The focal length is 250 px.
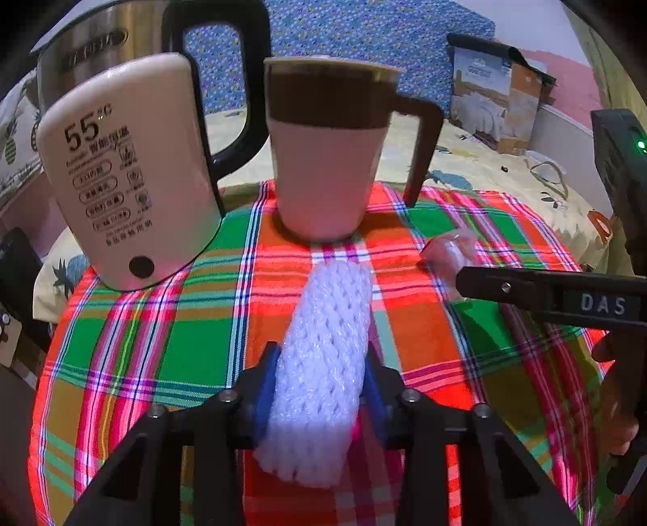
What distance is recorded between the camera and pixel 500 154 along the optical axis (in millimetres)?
739

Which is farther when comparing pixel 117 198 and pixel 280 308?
pixel 280 308

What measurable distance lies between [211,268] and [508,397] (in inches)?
7.92

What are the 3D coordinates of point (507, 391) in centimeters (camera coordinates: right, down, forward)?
(10.4, 6.0, 10.1)

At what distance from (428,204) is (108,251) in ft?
0.83

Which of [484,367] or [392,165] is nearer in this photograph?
[484,367]

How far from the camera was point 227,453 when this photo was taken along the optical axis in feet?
0.17

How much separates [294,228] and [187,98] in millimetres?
114

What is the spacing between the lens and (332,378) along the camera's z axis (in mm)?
90

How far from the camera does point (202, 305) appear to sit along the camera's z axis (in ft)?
0.45

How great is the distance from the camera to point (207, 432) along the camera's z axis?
0.190 ft

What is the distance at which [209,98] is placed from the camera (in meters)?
0.79

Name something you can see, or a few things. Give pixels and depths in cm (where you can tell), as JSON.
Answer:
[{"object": "cream kettle", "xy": [129, 173], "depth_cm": 8.1}, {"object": "cream mug", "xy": [327, 161], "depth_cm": 12.0}, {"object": "white foam net sleeve", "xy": [323, 356]}, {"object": "plaid cloth", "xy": [170, 347], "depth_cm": 11.8}]

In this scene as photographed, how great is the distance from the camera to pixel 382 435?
0.220 ft

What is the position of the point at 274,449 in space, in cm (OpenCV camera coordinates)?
(-1.7, 6.0, 7.5)

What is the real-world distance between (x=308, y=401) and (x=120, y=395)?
0.11 meters

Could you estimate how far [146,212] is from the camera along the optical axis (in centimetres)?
10.0

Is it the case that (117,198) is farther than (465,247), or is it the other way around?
(465,247)
